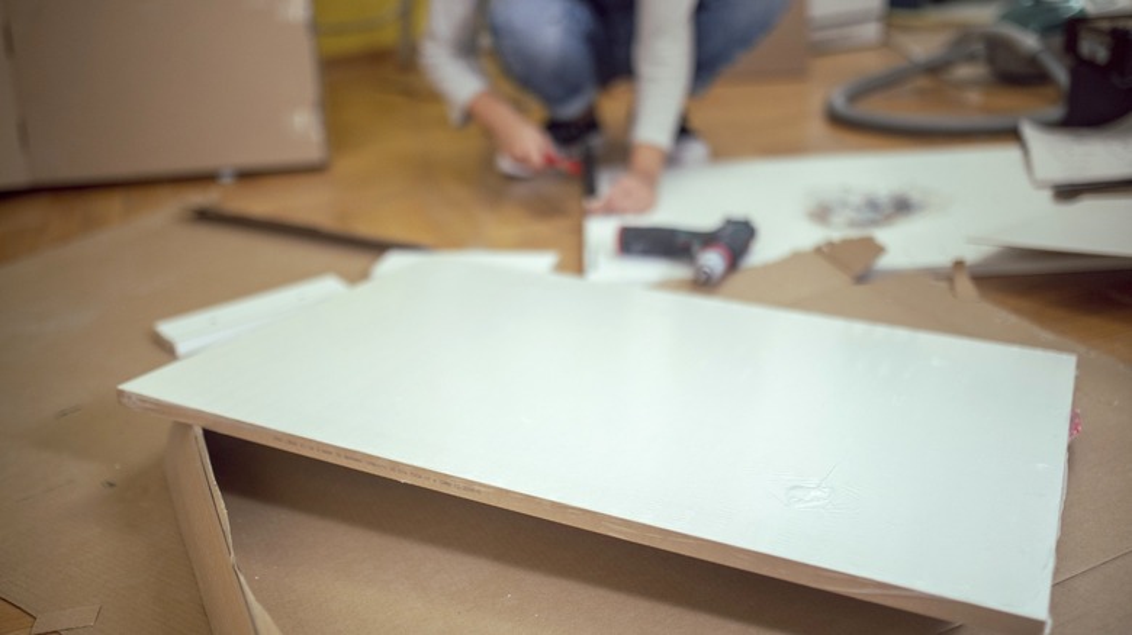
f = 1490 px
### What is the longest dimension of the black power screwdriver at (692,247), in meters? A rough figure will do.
0.2

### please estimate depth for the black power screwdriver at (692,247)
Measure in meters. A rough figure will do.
2.1

